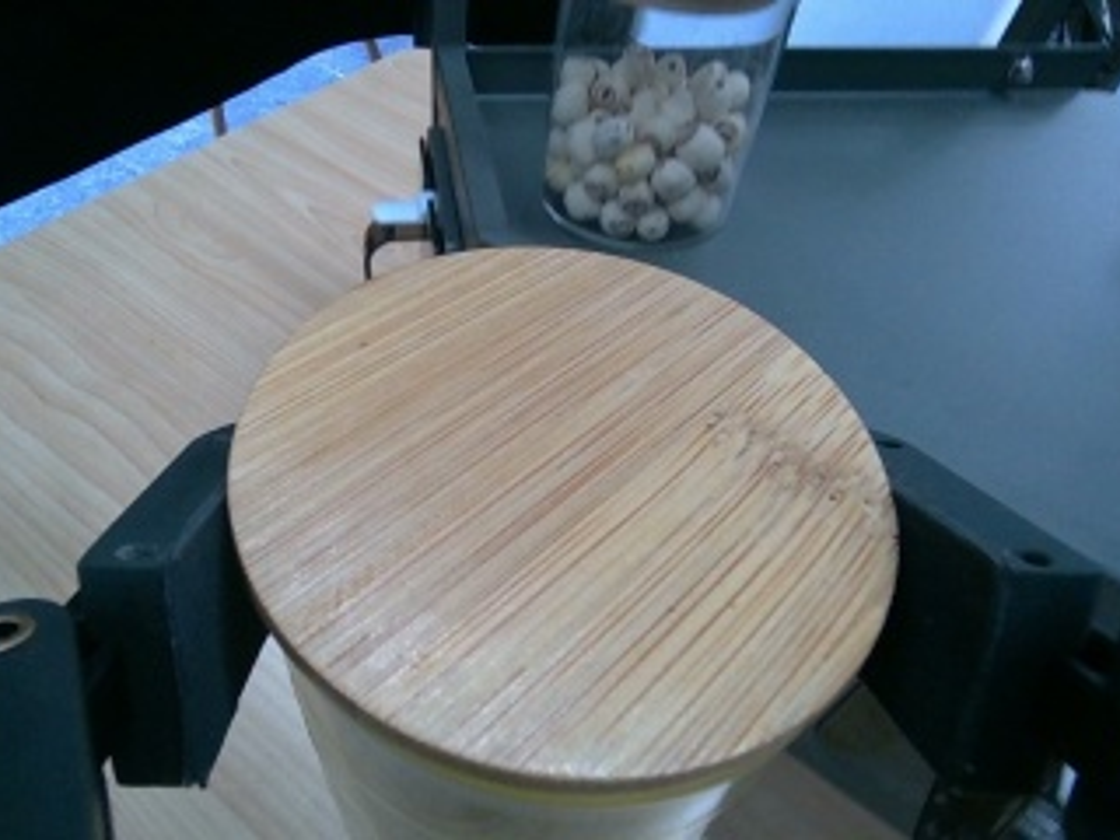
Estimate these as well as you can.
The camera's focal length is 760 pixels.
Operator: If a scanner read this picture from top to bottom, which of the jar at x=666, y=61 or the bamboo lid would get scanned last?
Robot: the bamboo lid
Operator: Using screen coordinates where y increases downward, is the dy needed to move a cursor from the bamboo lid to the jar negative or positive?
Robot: negative
